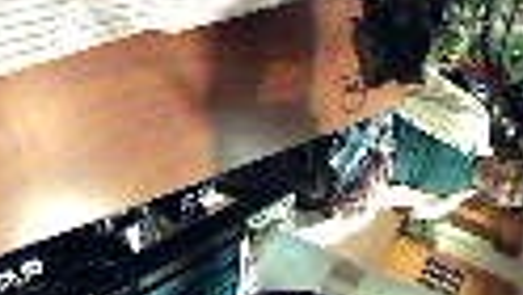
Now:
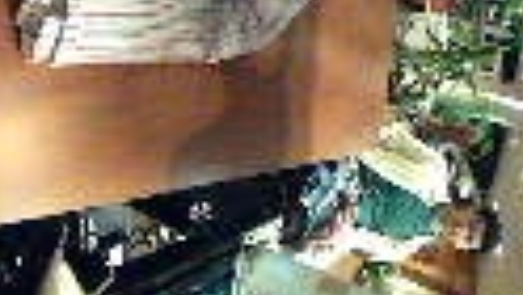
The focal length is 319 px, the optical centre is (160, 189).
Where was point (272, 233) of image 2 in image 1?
[282, 213]
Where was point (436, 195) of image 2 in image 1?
[477, 148]
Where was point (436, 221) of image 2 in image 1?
[478, 175]
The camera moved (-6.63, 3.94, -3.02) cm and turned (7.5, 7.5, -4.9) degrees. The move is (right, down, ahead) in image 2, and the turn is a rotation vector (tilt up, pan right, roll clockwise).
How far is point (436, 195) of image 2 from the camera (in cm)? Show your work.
Match in image 1: (477, 148)
Lens distortion: too large to triangulate
Estimated depth ≈ 100.2 cm
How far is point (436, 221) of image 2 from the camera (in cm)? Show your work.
Match in image 1: (478, 175)
Lens distortion: too large to triangulate
Estimated depth ≈ 101.4 cm
